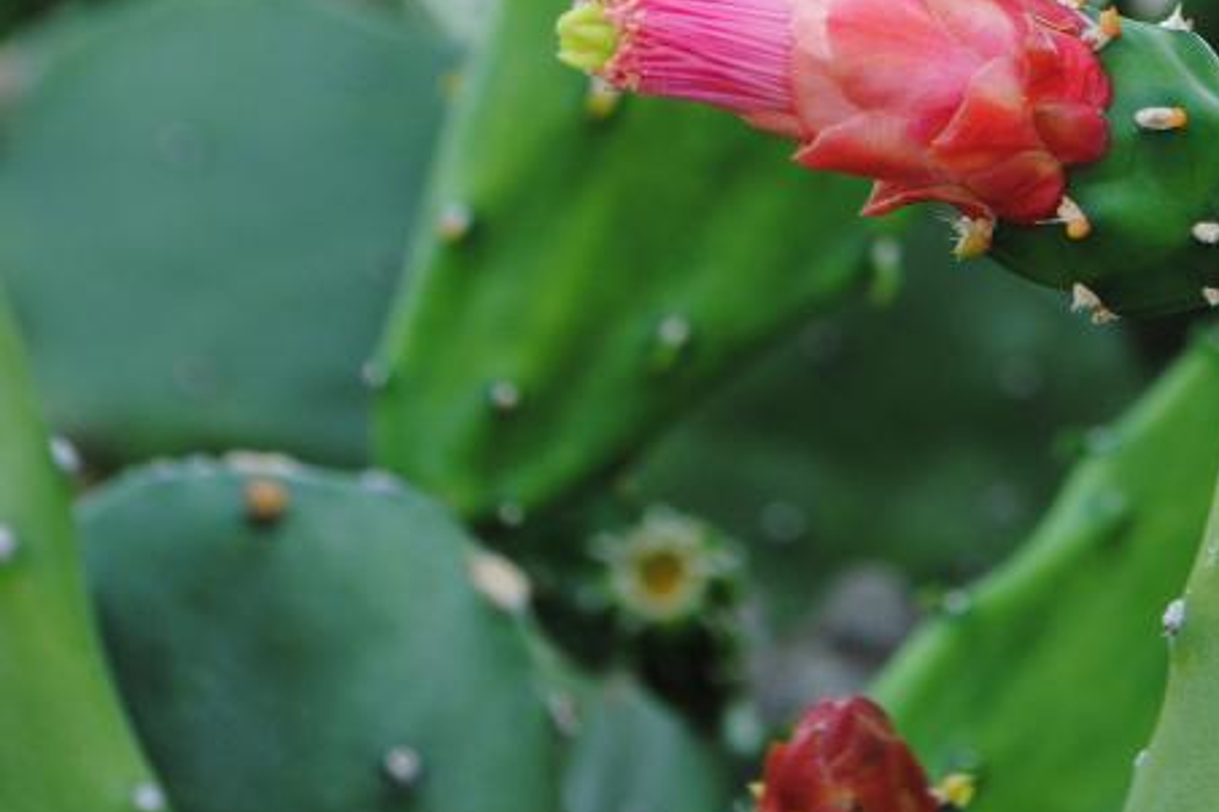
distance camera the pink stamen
0.293 m
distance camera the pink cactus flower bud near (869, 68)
0.296 m
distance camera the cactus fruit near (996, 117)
0.299 m
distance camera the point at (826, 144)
0.295 m
